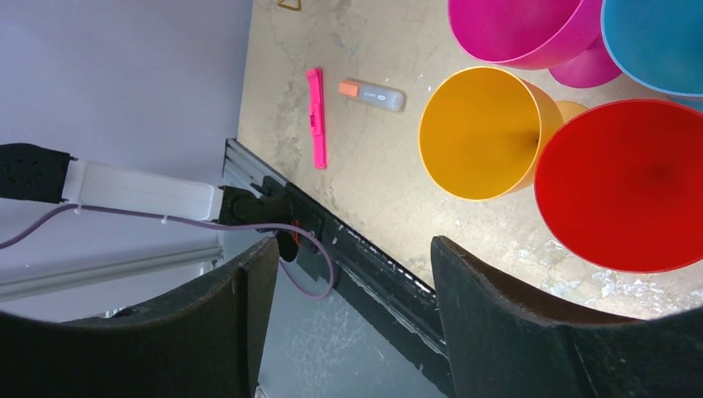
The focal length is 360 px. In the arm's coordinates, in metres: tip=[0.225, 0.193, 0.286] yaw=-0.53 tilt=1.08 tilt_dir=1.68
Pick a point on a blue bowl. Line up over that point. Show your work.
Blue bowl: at (652, 28)
Where the gripper would land: (576, 199)
Gap right in the image ≈ 0.067 m
Gap up in the image ≈ 0.105 m
Image right, in the arm's axes = (cos(yaw), sin(yaw)) = (cos(-0.53), sin(-0.53)) = (0.863, -0.506)
Image up, in the arm's axes = (-sin(yaw), cos(yaw)) = (0.506, 0.863)
Move = gap right × image right + gap up × image up = 0.067 × (0.863, -0.506) + 0.105 × (0.506, 0.863) = (0.111, 0.057) m
Target = tip + move = (0.225, 0.193) + (0.111, 0.057) = (0.336, 0.250) m
Distance to move = √(0.111² + 0.057²) = 0.125 m
Lined up before the move (within 0.02 m)? 0.125 ≥ 0.02, so no
